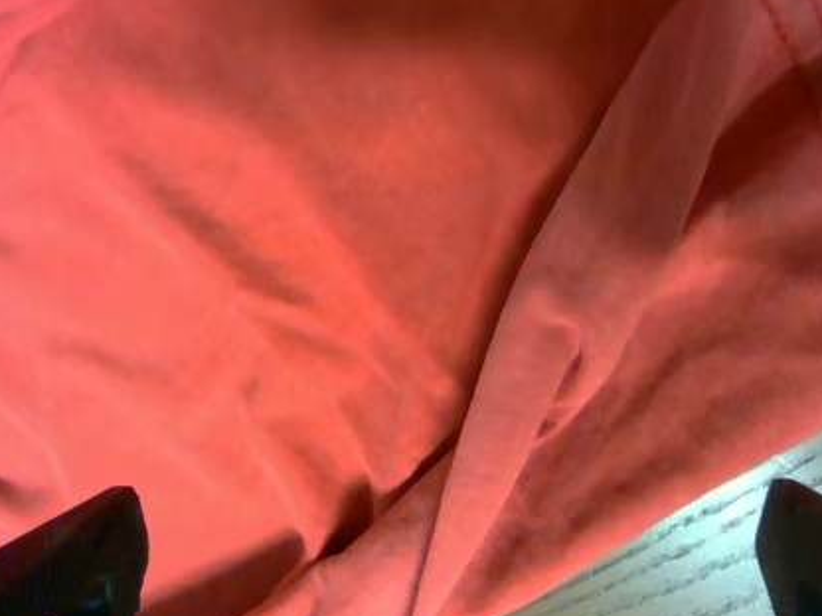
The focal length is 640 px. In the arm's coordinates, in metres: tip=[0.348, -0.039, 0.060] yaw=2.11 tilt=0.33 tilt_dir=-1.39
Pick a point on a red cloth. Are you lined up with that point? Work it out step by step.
Red cloth: at (384, 247)
Going straight down, the gripper lands at: (528, 370)
Offset right in the picture ≈ -0.039 m
Offset up in the picture ≈ 0.024 m
Picture right, in the arm's axes = (cos(yaw), sin(yaw)) = (cos(2.11), sin(2.11)) = (-0.513, 0.858)
Picture up, in the arm's axes = (-sin(yaw), cos(yaw)) = (-0.858, -0.513)
Move = offset right · picture right + offset up · picture up = -0.039 · (-0.513, 0.858) + 0.024 · (-0.858, -0.513) = (-0.001, -0.046) m
Goal = tip + move = (0.348, -0.039) + (-0.001, -0.046) = (0.347, -0.085) m
Distance to move = √((-0.001)² + (-0.046)²) = 0.046 m
Lined up (within 0.02 m)? 0.046 ≥ 0.02, so no
